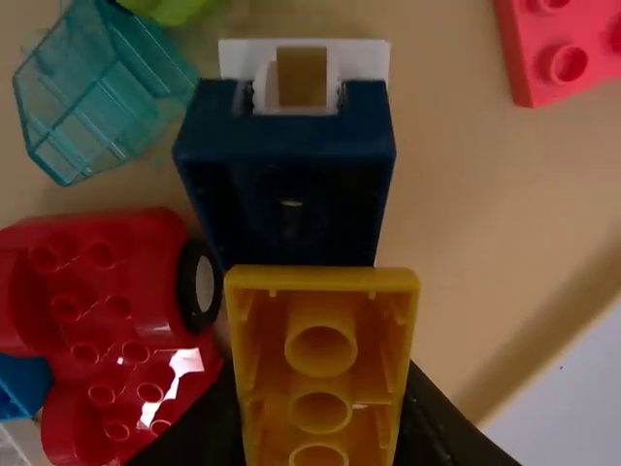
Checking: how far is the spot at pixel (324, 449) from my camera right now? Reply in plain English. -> The camera sees the spot at pixel (324, 449) at a depth of 8.2 cm.
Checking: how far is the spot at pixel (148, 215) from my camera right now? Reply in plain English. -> The camera sees the spot at pixel (148, 215) at a depth of 10.3 cm.
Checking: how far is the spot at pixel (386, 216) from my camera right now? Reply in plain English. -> The camera sees the spot at pixel (386, 216) at a depth of 11.7 cm.
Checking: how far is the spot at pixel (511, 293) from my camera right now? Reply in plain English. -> The camera sees the spot at pixel (511, 293) at a depth of 12.5 cm.
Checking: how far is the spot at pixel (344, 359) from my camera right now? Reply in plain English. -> The camera sees the spot at pixel (344, 359) at a depth of 6.8 cm.
